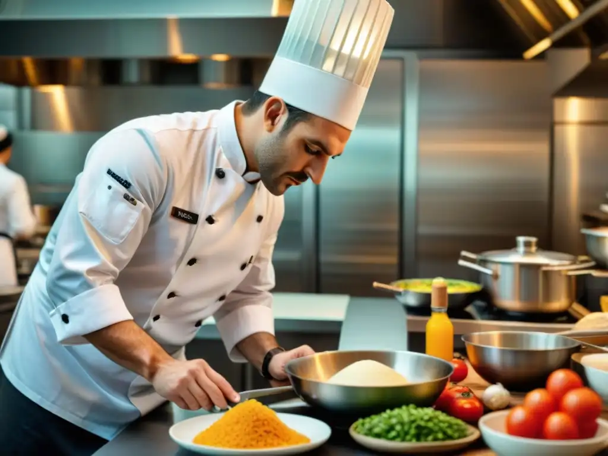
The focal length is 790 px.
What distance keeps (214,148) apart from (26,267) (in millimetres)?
3167

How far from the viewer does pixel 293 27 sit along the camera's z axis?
1771 mm

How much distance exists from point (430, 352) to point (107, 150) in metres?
0.87

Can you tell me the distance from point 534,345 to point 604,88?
112 inches

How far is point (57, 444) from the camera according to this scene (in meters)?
1.84

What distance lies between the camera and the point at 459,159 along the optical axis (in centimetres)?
439

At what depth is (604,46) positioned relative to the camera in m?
2.94

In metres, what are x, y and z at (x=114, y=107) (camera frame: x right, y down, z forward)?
(-1.16, -0.74, 4.86)

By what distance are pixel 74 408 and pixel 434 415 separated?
0.91 meters

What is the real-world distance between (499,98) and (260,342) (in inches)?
113

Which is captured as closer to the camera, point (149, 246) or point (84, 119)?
point (149, 246)

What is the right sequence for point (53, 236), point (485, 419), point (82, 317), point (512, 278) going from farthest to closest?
point (512, 278), point (53, 236), point (82, 317), point (485, 419)

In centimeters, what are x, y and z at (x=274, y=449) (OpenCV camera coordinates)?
(-5, 35, 126)

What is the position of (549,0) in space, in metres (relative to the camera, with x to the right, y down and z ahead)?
(0.98, -0.91, 3.17)

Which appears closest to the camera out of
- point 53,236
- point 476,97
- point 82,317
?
point 82,317

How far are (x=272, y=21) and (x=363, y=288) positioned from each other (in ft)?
5.24

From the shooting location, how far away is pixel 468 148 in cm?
439

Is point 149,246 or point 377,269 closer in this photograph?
point 149,246

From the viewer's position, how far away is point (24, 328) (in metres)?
1.93

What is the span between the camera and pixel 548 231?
4434mm

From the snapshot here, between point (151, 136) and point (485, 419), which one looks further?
point (151, 136)

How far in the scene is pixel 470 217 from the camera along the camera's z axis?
4418 mm

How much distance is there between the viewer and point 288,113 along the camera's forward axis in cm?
169
